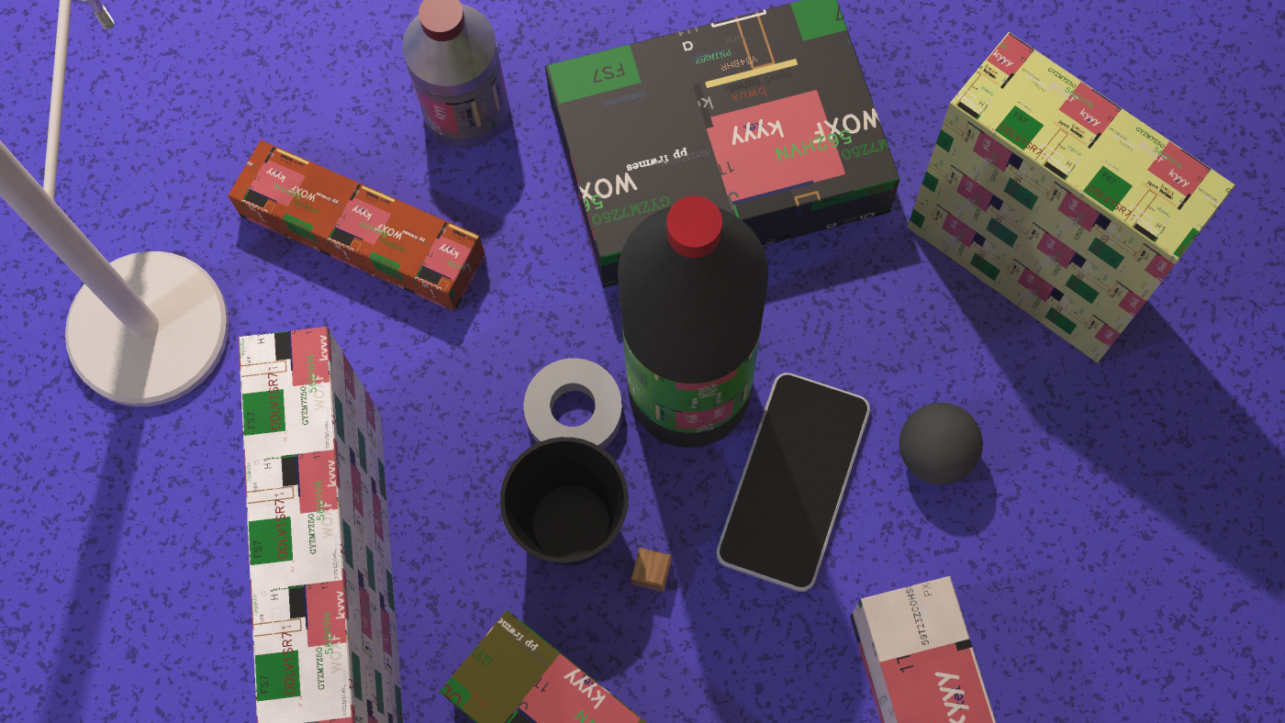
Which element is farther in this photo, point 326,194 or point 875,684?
point 326,194

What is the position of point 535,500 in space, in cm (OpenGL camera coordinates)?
(-7.4, -9.6, -116.7)

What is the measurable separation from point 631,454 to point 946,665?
267 millimetres

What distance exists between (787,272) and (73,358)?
0.517m

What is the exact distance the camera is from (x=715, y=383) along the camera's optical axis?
1050 mm

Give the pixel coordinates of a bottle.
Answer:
[456,73]

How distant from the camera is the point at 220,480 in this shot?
3.898ft

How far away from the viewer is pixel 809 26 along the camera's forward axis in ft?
4.002

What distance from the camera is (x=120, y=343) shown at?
3.956ft

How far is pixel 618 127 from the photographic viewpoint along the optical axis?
119.8 cm

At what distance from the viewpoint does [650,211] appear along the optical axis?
3.864 ft

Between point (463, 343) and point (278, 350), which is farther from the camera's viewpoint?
point (463, 343)

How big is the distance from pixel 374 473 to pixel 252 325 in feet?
0.551

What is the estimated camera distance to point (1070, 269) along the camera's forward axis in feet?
3.651

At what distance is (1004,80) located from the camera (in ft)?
3.433

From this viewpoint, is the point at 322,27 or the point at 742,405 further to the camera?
the point at 322,27

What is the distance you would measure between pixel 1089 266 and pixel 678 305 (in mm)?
307

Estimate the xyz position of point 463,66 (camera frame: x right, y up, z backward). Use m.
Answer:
(-0.123, 0.203, -1.160)
